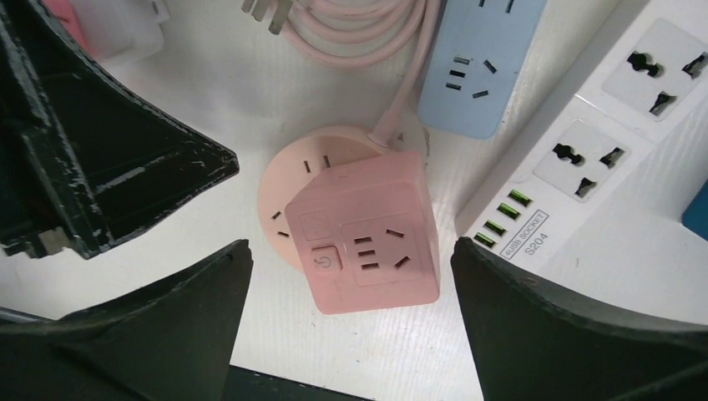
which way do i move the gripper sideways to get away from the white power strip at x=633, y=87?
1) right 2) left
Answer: 2) left
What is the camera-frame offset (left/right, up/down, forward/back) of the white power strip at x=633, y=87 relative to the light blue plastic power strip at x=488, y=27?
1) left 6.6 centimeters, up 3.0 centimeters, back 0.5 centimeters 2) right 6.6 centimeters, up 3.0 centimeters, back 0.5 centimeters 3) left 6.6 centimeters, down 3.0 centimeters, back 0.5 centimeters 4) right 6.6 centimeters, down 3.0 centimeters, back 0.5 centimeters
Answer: 4) right 6.6 centimeters, down 3.0 centimeters, back 0.5 centimeters
